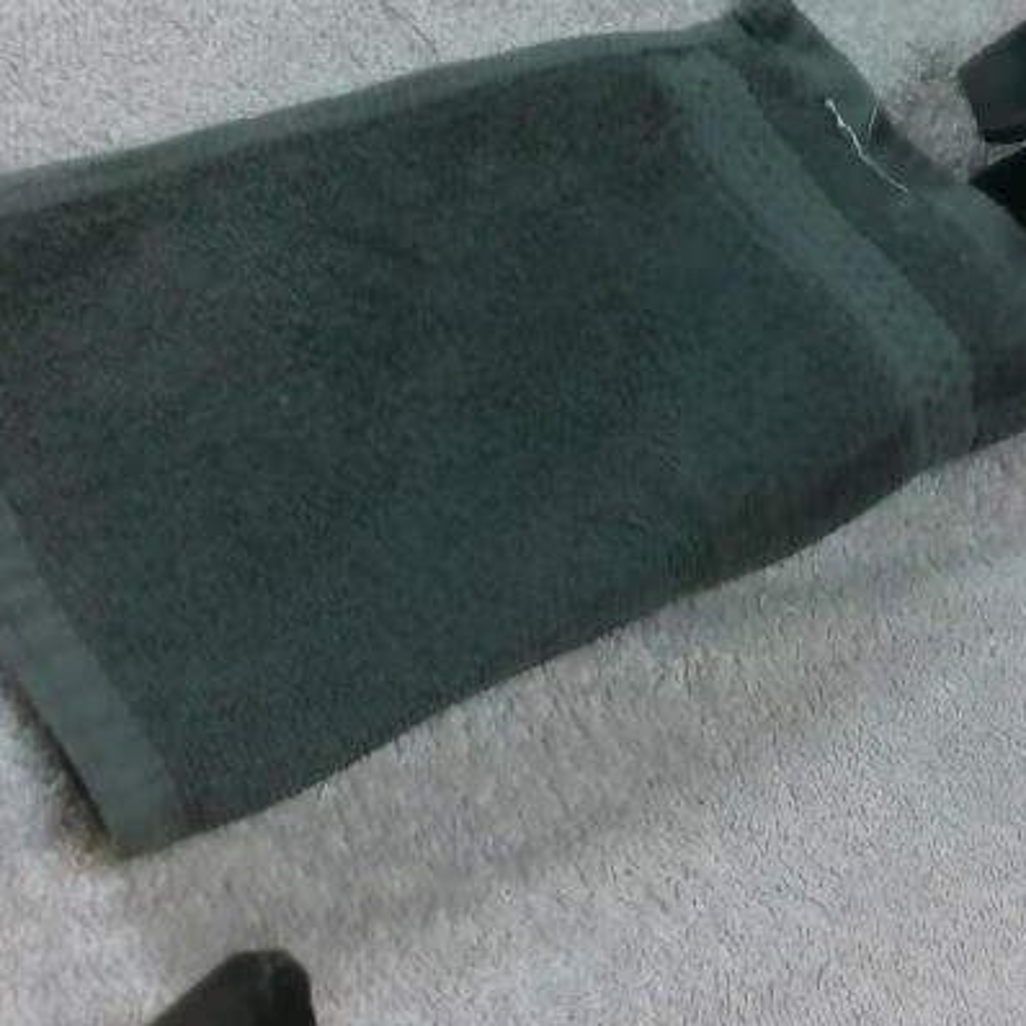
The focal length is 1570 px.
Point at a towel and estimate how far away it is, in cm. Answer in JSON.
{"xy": [447, 442], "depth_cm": 35.4}
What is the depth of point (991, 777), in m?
0.40
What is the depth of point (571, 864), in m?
0.34
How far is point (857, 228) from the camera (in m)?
0.43
